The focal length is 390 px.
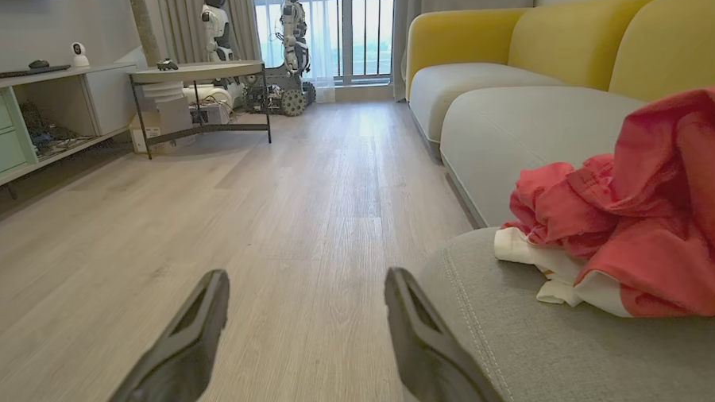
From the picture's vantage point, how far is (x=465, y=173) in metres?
1.300

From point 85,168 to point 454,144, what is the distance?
197.8 centimetres

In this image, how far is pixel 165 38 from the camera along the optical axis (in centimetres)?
306.8

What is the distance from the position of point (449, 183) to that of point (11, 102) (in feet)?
5.902

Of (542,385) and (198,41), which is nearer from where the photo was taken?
(542,385)

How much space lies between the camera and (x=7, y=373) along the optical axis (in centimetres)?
71.6

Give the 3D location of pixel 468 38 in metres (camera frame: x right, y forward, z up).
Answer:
(0.707, 2.725, 1.052)

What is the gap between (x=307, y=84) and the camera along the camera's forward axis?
351.8 centimetres

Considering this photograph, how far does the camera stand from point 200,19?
3.290 metres

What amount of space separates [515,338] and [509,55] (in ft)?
8.784

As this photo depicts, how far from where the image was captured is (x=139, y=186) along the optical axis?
176.3cm

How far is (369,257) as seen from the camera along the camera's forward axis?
3.788 feet

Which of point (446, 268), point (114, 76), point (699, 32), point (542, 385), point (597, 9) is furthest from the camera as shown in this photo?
point (114, 76)

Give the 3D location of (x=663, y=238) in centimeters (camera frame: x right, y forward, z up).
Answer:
(21.2, 30.2, -2.7)

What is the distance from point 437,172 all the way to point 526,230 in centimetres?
142.3

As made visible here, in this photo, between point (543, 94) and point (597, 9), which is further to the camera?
point (597, 9)

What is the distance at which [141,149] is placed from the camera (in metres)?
2.257
